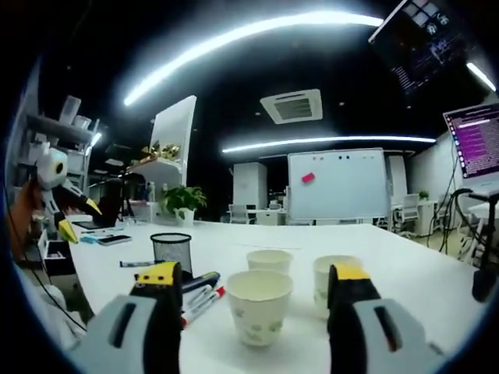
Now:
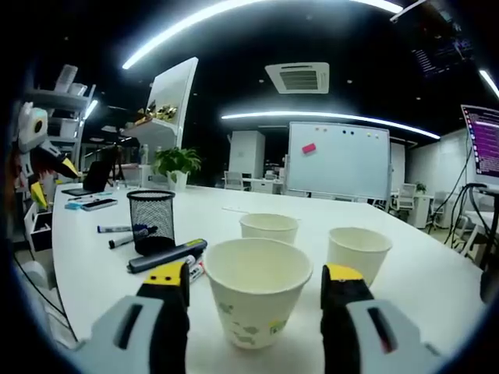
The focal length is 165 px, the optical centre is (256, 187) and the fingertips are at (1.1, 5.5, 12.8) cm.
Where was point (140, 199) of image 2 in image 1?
[162, 242]
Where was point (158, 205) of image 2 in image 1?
[178, 246]
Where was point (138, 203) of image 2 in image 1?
[160, 245]
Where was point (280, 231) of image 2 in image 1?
[281, 262]
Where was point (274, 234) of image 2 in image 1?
[276, 266]
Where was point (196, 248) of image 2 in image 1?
[211, 279]
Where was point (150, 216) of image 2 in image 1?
[171, 256]
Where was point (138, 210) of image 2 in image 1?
[161, 251]
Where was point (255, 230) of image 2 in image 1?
[259, 263]
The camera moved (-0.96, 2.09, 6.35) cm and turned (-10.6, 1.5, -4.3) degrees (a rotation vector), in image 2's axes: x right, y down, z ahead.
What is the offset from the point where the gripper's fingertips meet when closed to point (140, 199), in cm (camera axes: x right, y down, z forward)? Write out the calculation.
Match in image 1: (162, 242)
Lens distortion: too large to triangulate
Estimated depth ≈ 19.6 cm
Right of the camera ≈ -16.9 cm
Down from the camera ≈ 1.7 cm
From the fingertips = (right, down, depth) - fingertips = (-16.9, 1.7, 19.6) - (1.1, 5.5, 12.8) = (-18.0, -3.8, 6.8) cm
Is that point where the fingertips would close? no
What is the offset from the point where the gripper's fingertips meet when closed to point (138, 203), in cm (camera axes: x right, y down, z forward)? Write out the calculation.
Match in image 1: (160, 245)
Lens distortion: too large to triangulate
Estimated depth ≈ 19.7 cm
Right of the camera ≈ -17.6 cm
Down from the camera ≈ 2.4 cm
From the fingertips = (right, down, depth) - fingertips = (-17.6, 2.4, 19.7) - (1.1, 5.5, 12.8) = (-18.7, -3.1, 6.9) cm
Is that point where the fingertips would close? no
